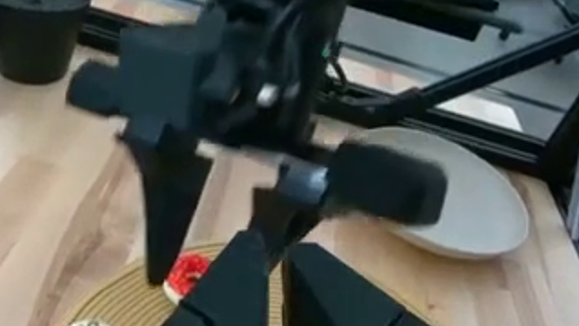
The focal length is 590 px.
Input: Which is farther out, the point at <241, 4> or the point at <33, 53>?
Output: The point at <33, 53>.
Input: Looking at this photo, what's the depth of the point at <527, 93>?
Output: 280.1 cm.
Input: Kindly provide the distance between the point at <319, 159> and the point at <241, 4>.
Output: 7.4 cm.
Input: Compute the depth of the point at <101, 303> in camera coordinates.
Output: 43.1 cm.
Input: Between the point at <110, 283> and the point at <319, 159>, which is further from where the shot was taken?
Output: The point at <110, 283>.
Input: Give me the range from the camera to the point at <90, 325>.
Output: 40.1 cm.
